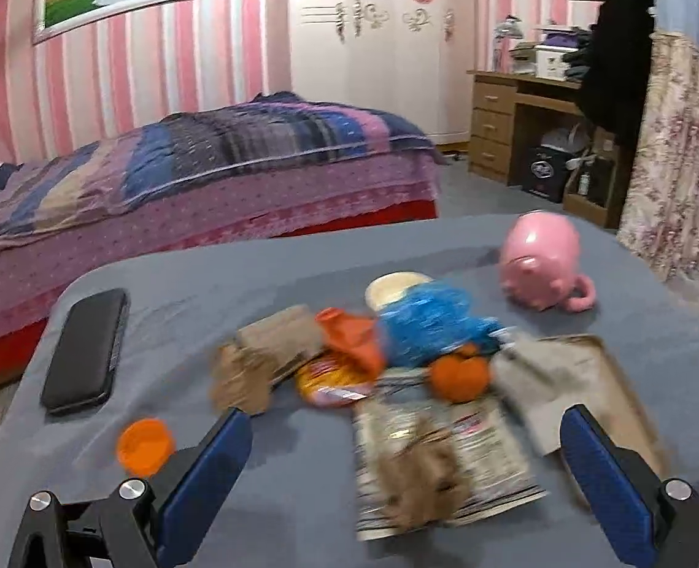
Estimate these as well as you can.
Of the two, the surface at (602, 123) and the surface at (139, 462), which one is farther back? the surface at (602, 123)
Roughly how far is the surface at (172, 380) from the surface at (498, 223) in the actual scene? 40.2 cm
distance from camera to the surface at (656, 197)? 85.5 cm
